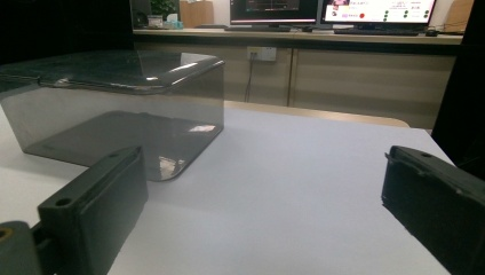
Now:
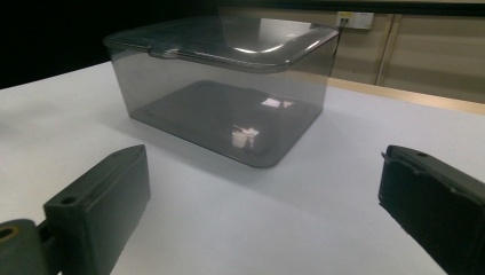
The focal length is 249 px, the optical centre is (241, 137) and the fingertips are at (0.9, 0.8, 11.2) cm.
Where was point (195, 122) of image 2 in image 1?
[97, 147]
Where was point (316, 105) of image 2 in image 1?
[216, 124]
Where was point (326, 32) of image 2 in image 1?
[216, 61]
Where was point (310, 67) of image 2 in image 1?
[204, 90]
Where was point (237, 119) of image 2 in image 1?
[138, 141]
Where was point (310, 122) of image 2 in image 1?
[211, 138]
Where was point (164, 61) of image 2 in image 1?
[57, 90]
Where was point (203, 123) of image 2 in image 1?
[105, 148]
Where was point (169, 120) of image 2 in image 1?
[71, 150]
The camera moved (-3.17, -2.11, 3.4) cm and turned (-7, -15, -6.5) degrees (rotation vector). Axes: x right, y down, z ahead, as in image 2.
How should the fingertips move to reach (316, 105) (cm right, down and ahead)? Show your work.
In image 1: (216, 124)
Lens distortion: small
Without the rotation = (216, 124) rotated by (7, 15, 6.5) degrees = (285, 94)
Disparity in x = 285 - 316 = -31 px
Pixels from centre = 285 - 241 = 44 px
Depth = (focal length × move right - pixels from centre × move ahead) / disparity = (249 × (-3.17) - 44 × 3.4) / (-31) = (-789.33 - 149.6) / (-31) = -938.93 / (-31) = 30.3 cm
Right of the camera = (x - centre x) × depth / focal length = (316 - 241) × 30.3 / 249 = 9.1 cm
Down from the camera = (y - centre y) × depth / focal length = (105 - 137) × 30.3 / 249 = -3.9 cm
Offset = (right, down, depth) - fingertips = (9.1, -3.9, 30.3) - (0.9, 0.8, 11.2) = (8.2, -4.7, 19.1) cm
Would closing now pinch that exact spot? no
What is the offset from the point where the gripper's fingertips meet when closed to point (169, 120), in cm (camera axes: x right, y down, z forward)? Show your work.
In image 1: (71, 150)
Lens distortion: small, but the shift is too small to rely on once the turn is undone
Depth by eye ≈ 28.6 cm
Right of the camera = (x - centre x) × depth / focal length = (169 - 241) × 28.6 / 249 = -8.3 cm
Down from the camera = (y - centre y) × depth / focal length = (120 - 137) × 28.6 / 249 = -2.0 cm
Offset = (right, down, depth) - fingertips = (-8.3, -2.0, 28.6) - (0.9, 0.8, 11.2) = (-9.2, -2.8, 17.4) cm
Would closing now pinch that exact spot? no
